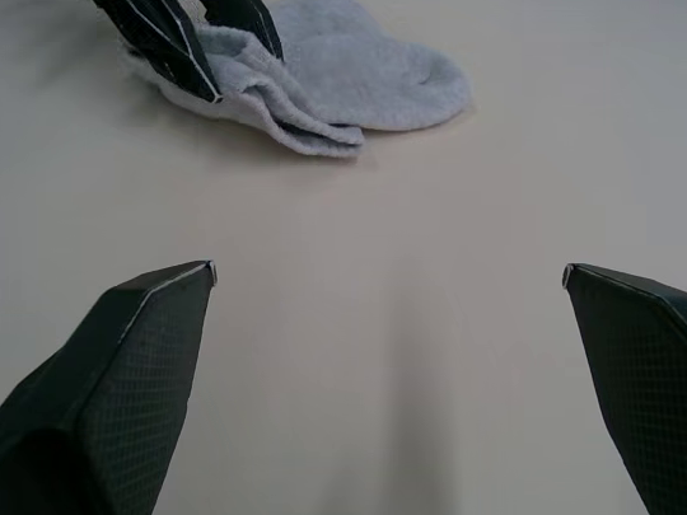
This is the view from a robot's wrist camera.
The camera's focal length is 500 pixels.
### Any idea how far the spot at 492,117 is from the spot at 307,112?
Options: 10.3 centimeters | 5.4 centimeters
10.3 centimeters

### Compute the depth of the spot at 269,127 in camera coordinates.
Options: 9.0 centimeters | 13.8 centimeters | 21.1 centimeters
21.1 centimeters

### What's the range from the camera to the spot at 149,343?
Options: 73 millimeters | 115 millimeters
73 millimeters

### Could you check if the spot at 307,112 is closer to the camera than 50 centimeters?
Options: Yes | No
Yes

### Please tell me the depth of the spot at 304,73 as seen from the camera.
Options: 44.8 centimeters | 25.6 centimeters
25.6 centimeters

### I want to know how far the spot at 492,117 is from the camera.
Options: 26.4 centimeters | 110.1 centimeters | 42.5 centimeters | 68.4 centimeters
26.4 centimeters

